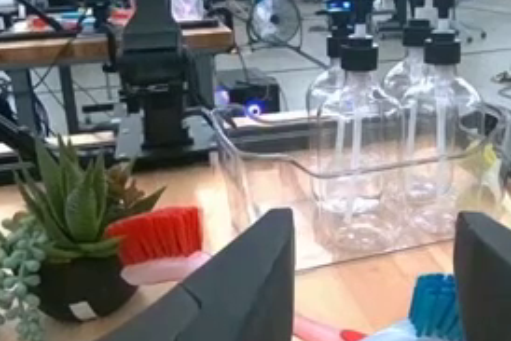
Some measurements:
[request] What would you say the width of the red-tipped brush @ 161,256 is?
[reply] 5.8 centimetres
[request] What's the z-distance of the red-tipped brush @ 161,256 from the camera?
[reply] 39.4 centimetres
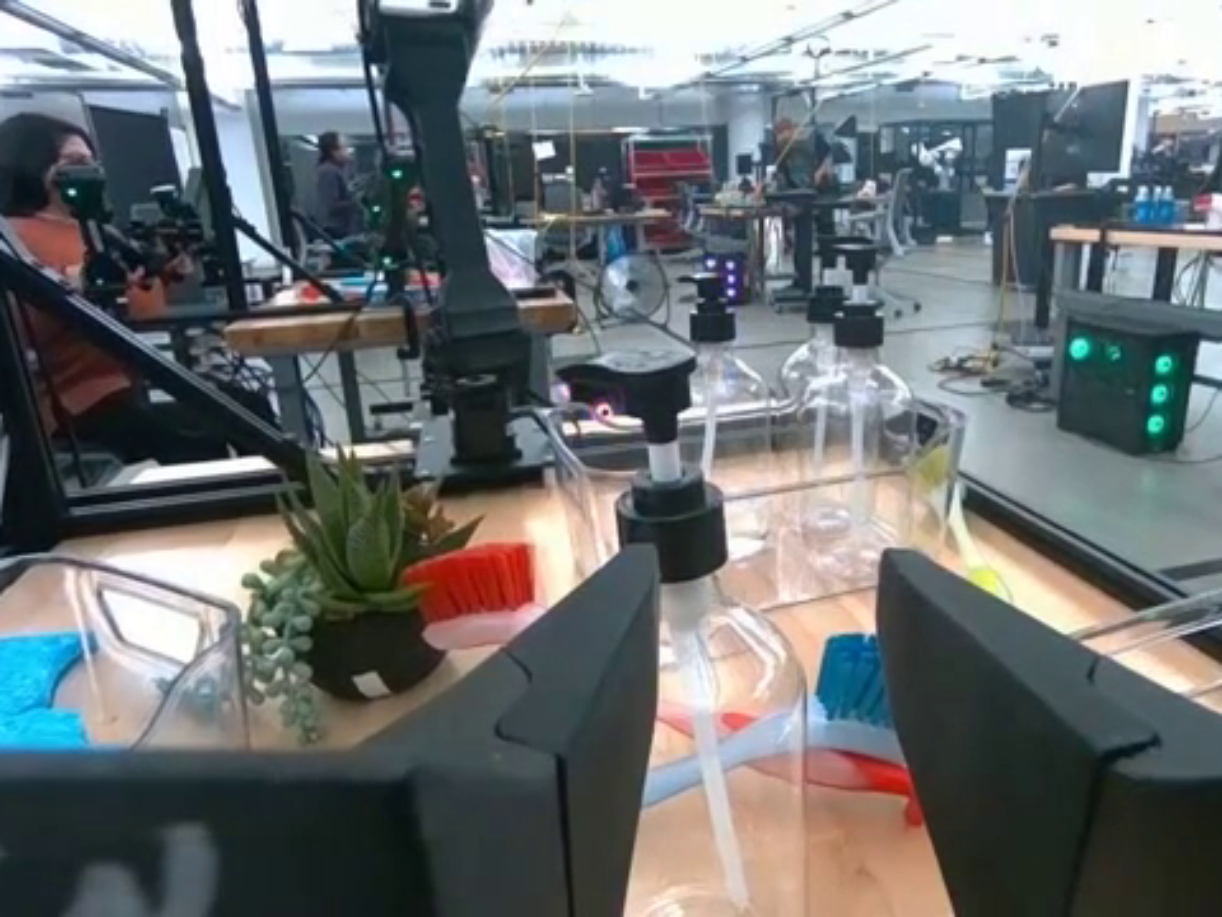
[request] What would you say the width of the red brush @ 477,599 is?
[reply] 5.7 centimetres
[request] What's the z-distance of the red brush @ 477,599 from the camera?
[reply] 39.4 centimetres
